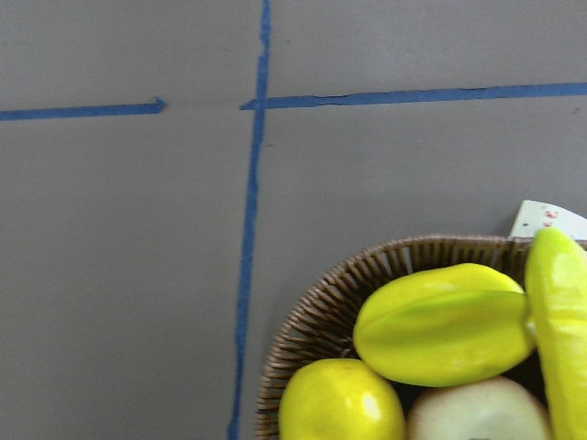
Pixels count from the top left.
How far does the spot at (360, 399) lie from the point of view of this shot?
about 23.0 centimetres
How far does the spot at (448, 84) lie from the point of view of this shot?
about 33.8 centimetres
How far does the spot at (450, 269) lie from the point of view of this shot?
about 26.7 centimetres
How far does the spot at (430, 261) lie from the point of view of this shot?
about 27.9 centimetres
How far does the spot at (163, 356) lie from the point of view of this shot?
about 33.2 centimetres
